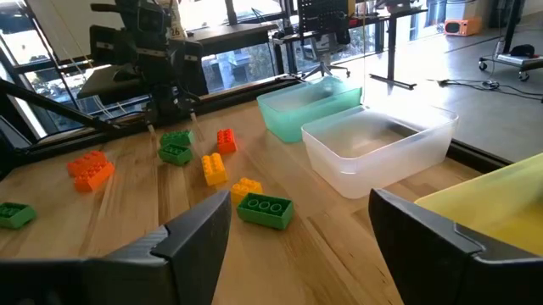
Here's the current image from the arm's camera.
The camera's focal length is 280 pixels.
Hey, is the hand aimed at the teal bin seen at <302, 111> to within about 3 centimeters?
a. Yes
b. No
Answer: b.
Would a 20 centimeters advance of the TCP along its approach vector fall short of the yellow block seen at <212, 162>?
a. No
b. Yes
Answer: b.
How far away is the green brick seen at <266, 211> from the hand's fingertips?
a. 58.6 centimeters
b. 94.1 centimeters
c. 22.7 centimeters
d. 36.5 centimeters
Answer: c.
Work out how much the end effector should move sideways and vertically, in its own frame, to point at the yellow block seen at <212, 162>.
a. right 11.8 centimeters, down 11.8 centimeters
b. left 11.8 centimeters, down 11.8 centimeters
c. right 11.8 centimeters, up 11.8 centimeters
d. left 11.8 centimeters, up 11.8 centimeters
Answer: b.
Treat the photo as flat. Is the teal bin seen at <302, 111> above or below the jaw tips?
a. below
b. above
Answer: b.
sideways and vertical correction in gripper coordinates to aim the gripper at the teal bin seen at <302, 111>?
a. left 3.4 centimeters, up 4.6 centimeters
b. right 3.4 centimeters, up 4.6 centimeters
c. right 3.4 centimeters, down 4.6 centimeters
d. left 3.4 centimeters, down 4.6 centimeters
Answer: c.
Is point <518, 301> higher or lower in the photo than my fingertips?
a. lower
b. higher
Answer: a.
